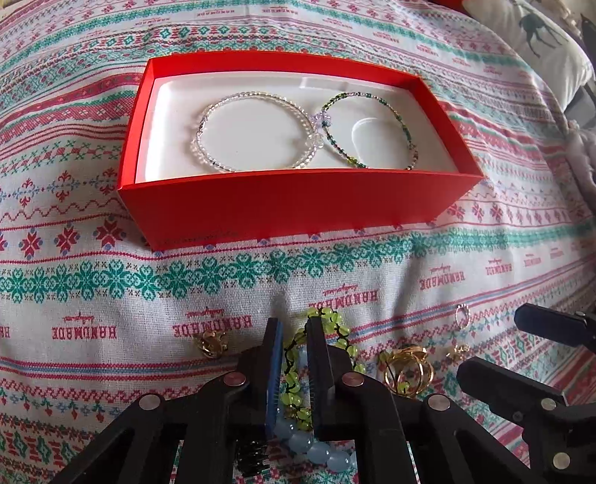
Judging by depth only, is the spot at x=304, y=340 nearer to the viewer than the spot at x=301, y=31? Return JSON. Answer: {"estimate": true}
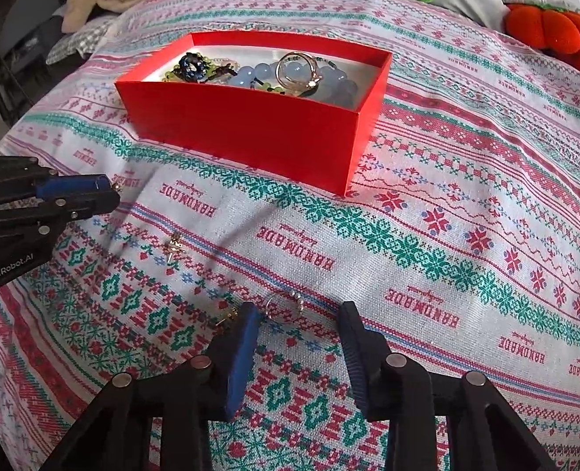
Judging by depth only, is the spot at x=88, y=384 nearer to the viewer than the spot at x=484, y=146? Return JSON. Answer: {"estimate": true}
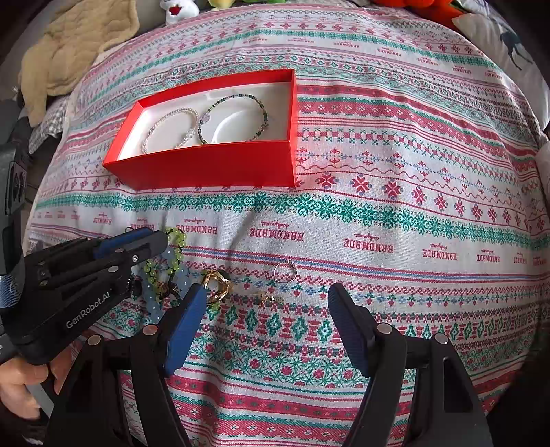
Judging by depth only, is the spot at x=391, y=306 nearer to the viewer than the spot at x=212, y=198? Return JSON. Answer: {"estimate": true}
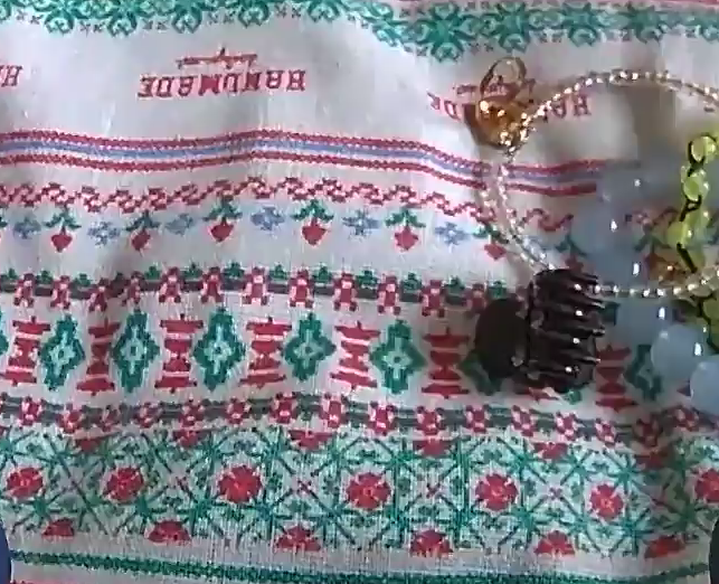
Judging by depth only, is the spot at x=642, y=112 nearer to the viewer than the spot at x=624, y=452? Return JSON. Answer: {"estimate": false}
